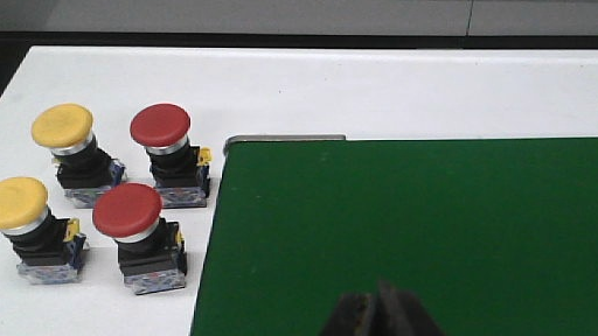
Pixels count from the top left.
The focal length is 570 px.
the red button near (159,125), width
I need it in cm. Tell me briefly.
A grasp on the red button near (159,125) requires a jaw opening of about 3.6 cm.

